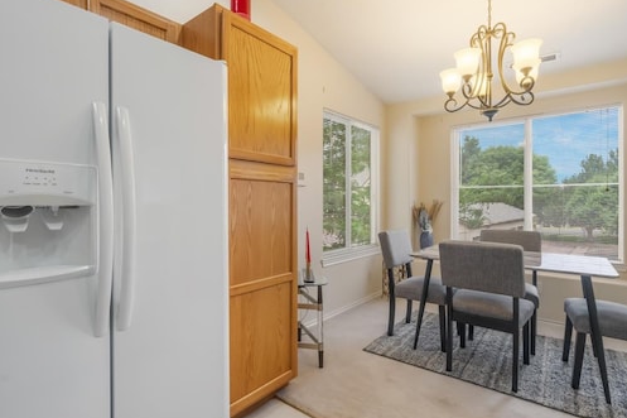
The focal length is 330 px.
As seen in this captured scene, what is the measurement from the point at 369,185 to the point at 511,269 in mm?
2326

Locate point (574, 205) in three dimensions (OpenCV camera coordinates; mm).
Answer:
(2789, -45, 3678)

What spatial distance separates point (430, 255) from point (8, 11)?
9.65ft

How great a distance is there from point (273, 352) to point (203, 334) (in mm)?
885

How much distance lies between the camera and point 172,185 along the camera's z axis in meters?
1.16

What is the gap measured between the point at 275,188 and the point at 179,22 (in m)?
1.25

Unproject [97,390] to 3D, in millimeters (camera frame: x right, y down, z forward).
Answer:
(-643, 538, 976)

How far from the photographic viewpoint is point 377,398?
7.10 feet

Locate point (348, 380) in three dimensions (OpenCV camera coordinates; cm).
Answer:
(24, 120, 236)

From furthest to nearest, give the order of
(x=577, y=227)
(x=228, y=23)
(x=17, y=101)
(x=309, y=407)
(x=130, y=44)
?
(x=577, y=227) → (x=309, y=407) → (x=228, y=23) → (x=130, y=44) → (x=17, y=101)

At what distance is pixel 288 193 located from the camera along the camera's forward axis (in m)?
2.14

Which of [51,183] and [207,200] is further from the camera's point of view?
[207,200]

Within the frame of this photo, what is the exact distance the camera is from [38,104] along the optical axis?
0.86 m

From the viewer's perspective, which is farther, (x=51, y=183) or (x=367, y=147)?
(x=367, y=147)

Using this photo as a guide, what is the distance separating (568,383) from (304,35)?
11.4 feet

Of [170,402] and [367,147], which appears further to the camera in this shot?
[367,147]

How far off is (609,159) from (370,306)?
2.91 metres

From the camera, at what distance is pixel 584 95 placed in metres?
3.56

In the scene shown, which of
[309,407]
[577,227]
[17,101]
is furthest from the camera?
[577,227]

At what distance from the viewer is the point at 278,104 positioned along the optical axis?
2.05 m

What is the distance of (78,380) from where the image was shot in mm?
939

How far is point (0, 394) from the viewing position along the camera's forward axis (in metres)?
0.81

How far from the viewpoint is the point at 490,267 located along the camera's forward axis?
2.28 m
